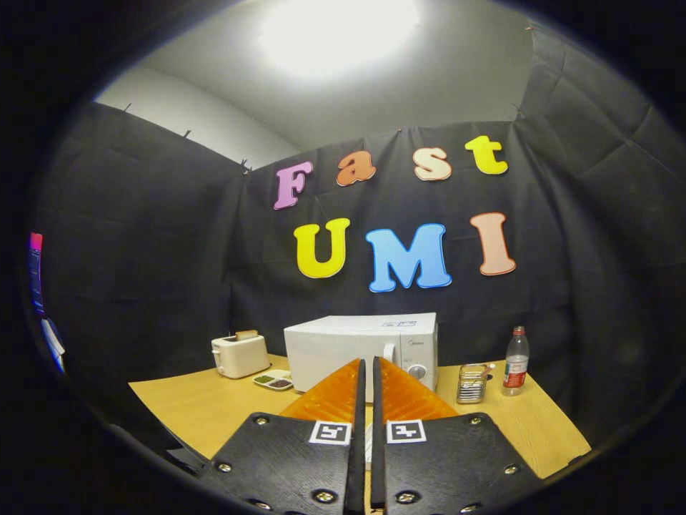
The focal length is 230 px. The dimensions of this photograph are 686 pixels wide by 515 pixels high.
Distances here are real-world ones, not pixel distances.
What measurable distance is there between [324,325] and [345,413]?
1.772ft

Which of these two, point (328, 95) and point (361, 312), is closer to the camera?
point (361, 312)

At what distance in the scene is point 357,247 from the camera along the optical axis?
1031 millimetres

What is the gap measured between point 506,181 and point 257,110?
2616 mm

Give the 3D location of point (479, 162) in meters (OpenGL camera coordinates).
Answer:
(0.629, 0.532, -0.890)

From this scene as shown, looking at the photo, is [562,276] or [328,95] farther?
[328,95]

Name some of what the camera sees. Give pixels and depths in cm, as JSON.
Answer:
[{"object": "microwave", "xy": [338, 343], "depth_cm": 50.8}]

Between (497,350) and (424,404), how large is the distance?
0.881m

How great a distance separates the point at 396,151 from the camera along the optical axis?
108.9 cm

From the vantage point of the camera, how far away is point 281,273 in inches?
45.49

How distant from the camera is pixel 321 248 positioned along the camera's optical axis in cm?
110.0

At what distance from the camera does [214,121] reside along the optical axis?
1.618m

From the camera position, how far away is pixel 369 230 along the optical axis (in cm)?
102.9

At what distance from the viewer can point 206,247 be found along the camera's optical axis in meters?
1.159

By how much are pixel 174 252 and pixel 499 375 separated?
145.2 centimetres

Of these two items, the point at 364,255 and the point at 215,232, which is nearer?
the point at 364,255

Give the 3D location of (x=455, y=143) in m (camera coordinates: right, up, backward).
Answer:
(0.550, 0.684, -0.967)

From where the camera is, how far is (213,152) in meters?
1.244
